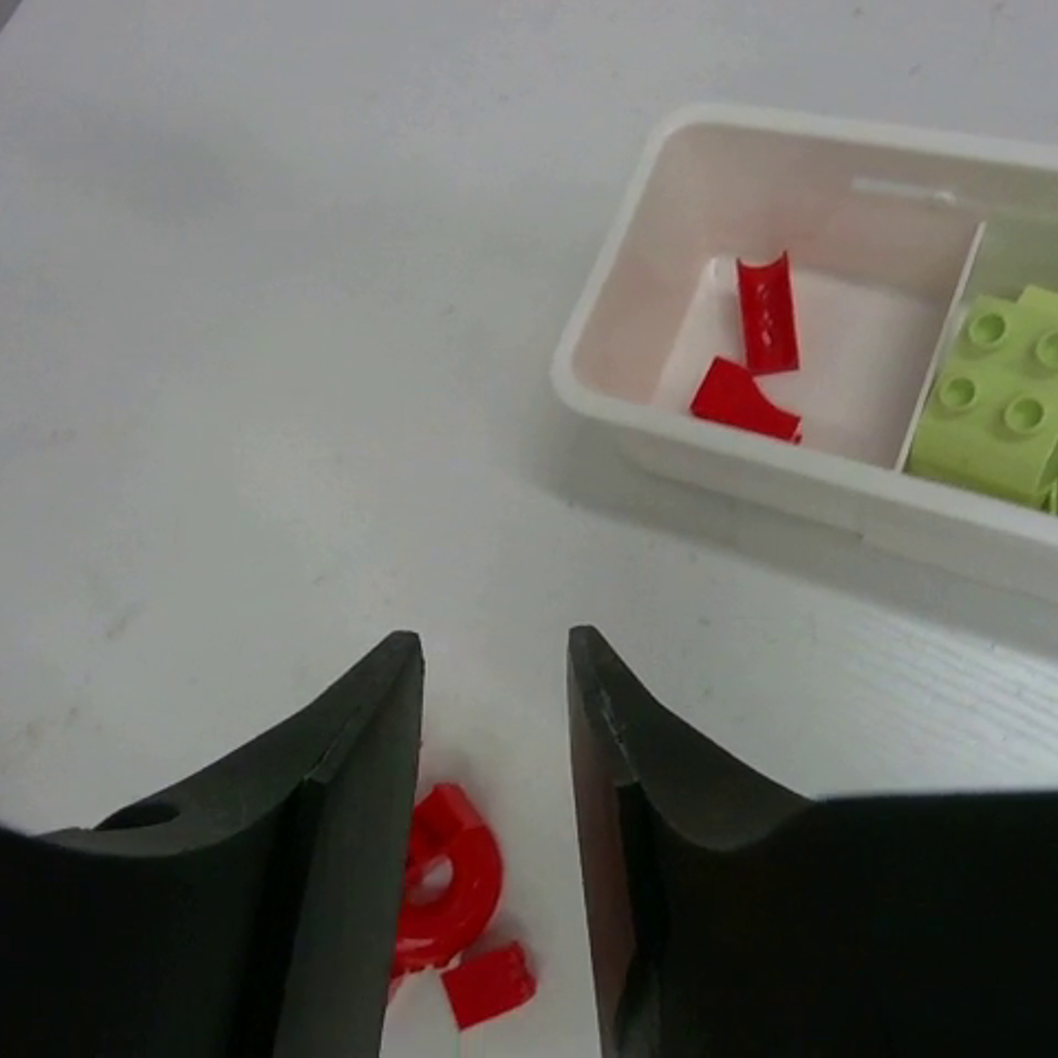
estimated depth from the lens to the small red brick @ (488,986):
23.9 cm
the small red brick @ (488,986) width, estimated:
2.3 cm
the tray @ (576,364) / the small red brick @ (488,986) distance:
17.1 cm
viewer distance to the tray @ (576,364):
23.2 cm
